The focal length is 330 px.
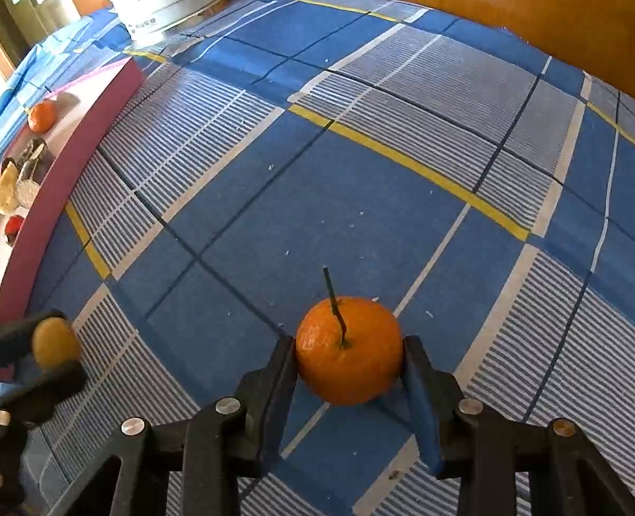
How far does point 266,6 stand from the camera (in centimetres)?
29.0

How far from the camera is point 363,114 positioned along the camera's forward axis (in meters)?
0.19

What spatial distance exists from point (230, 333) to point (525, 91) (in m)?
0.25

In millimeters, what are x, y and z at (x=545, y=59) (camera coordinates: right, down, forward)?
(193, -175, 190)

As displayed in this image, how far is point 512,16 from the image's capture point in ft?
0.71

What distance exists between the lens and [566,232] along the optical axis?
0.443 feet

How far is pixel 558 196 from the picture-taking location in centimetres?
14.4

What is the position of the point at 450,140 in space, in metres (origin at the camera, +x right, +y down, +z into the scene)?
(0.077, -0.069, 0.170)

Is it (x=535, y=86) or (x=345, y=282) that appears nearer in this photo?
(x=345, y=282)

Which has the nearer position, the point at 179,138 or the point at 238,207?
the point at 238,207

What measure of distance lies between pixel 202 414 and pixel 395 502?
0.09 meters

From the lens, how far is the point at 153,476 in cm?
5.9

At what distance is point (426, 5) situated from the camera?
10.74 inches

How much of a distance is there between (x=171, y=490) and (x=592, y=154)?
31.8 centimetres

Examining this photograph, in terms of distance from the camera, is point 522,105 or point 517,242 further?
point 522,105

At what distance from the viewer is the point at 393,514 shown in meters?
0.10

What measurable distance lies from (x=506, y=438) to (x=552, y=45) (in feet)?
1.16

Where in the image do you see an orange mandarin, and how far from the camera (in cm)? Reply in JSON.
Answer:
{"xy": [349, 349], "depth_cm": 10.1}
